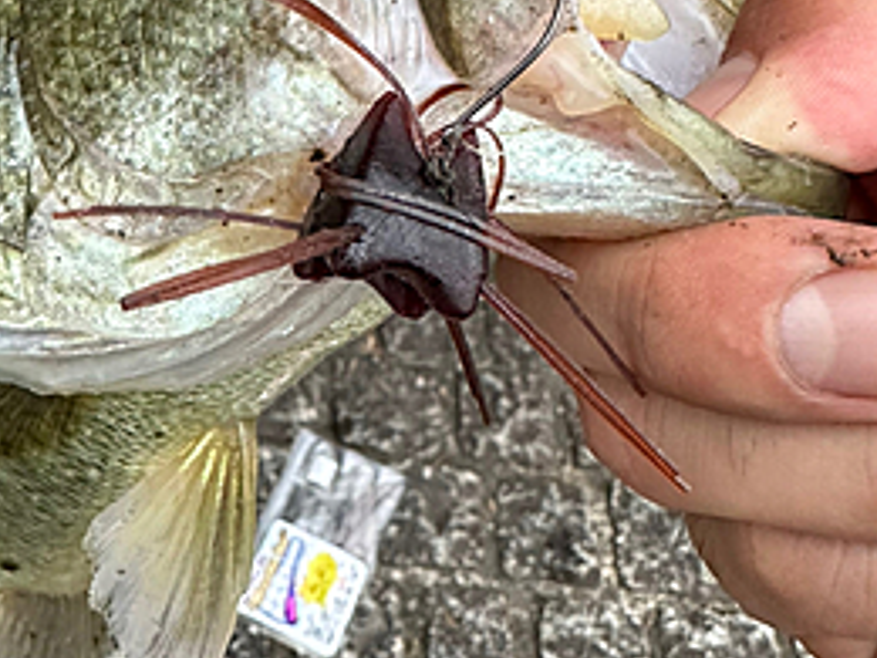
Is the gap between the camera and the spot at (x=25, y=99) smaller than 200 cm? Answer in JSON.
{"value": true}

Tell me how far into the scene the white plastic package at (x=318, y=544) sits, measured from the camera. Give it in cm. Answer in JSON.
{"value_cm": 129.1}

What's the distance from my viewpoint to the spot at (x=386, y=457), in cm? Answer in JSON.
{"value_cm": 135.0}

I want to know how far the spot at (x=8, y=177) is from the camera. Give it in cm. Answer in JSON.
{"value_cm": 74.1}

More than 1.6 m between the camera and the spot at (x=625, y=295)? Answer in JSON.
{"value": false}

